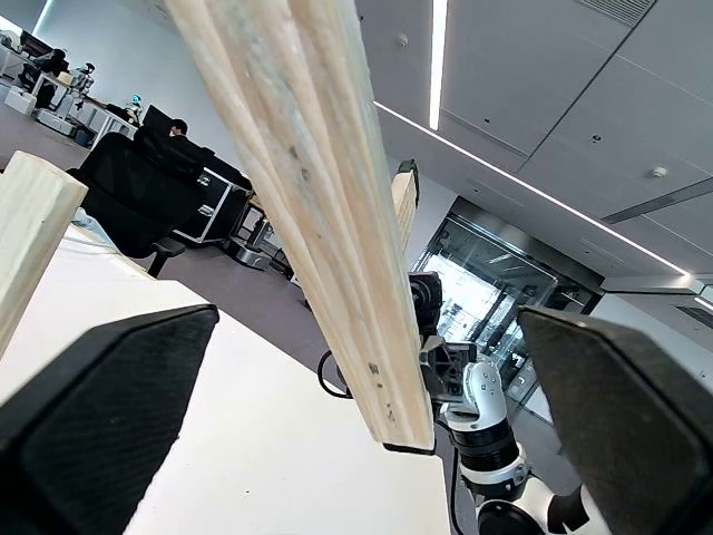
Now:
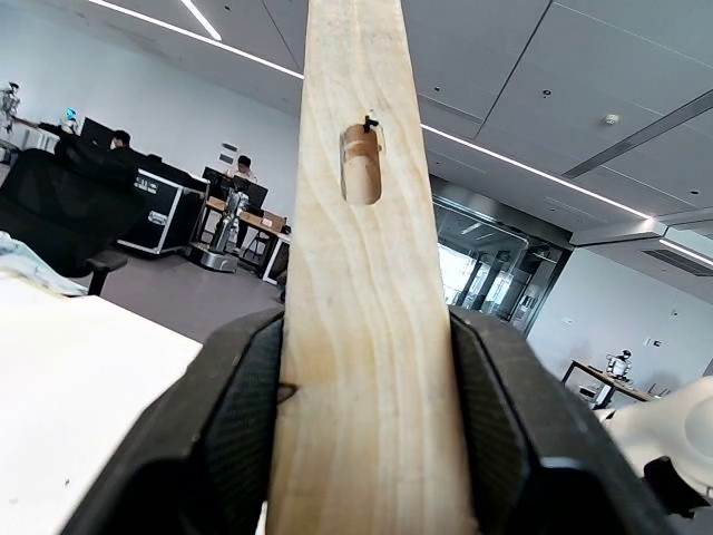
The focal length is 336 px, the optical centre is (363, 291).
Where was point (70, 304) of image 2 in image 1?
[156, 285]
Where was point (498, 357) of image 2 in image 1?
on the gripper
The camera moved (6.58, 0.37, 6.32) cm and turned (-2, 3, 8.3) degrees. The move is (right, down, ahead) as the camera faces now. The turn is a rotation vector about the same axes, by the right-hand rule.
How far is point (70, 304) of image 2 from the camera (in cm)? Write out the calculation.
In image 1: (156, 285)
Lens distortion: small
With the camera's turn undone = (156, 285) rotated by (2, -3, -8.3) degrees = (132, 305)
Parallax in x = 132 - 70 = 62 px
Pixels from centre = 132 - 363 = -231 px
Depth = (focal length * move right - pixels from centre * move ahead) / parallax = (336 * 6.58 - (-231) * 6.32) / 62 = (2210.88 - (-1459.92)) / 62 = 3670.8 / 62 = 59.2 cm
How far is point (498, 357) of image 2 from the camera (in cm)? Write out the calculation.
In image 1: it moves with the camera, so can't triangulate
Estimated depth: about 6.4 cm
